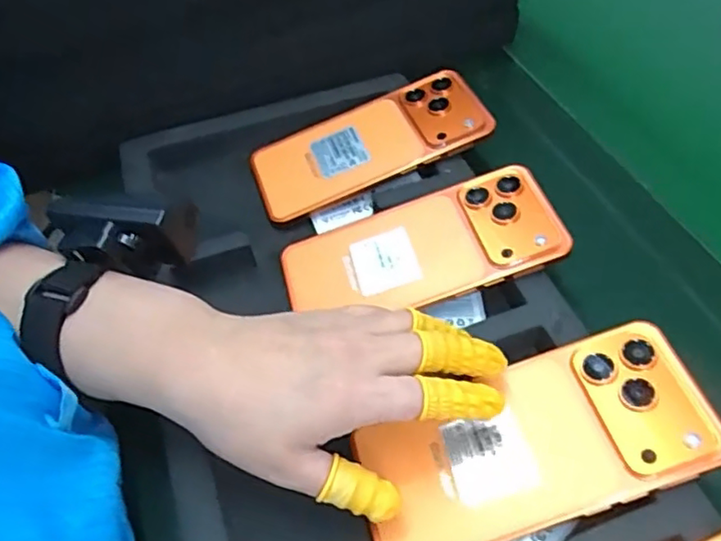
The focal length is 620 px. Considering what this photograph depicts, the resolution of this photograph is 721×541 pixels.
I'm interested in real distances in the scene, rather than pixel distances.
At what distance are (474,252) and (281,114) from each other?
19.8 cm

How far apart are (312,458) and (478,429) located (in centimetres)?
8.8

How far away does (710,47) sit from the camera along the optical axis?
725mm

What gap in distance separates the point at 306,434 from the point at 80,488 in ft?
0.292

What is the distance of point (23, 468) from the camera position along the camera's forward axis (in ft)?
0.746

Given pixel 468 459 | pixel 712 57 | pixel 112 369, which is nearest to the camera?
pixel 112 369

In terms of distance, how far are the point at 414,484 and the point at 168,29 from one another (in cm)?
33.9

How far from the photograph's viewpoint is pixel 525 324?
1.104ft

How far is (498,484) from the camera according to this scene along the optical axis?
0.284m

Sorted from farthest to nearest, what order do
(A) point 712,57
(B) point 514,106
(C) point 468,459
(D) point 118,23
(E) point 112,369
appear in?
(A) point 712,57
(B) point 514,106
(D) point 118,23
(C) point 468,459
(E) point 112,369

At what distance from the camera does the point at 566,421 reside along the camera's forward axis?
29.0 centimetres

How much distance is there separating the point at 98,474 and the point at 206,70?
29.7 centimetres

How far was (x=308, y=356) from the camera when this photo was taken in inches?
10.30

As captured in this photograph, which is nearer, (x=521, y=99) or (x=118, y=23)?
(x=118, y=23)

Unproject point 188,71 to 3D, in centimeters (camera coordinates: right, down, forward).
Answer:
(-12.2, -14.2, 44.4)

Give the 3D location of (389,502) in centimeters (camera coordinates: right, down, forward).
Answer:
(1.3, 9.9, 26.5)

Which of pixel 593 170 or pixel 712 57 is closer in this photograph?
pixel 593 170

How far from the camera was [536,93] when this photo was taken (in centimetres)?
51.1

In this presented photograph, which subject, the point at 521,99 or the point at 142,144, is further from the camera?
the point at 521,99

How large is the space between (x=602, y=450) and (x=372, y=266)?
16.1 cm

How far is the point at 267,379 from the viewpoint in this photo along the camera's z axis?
0.252 m

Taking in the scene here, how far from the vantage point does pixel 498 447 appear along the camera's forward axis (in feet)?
0.962

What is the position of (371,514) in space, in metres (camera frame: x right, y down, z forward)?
(0.005, 0.104, 0.263)
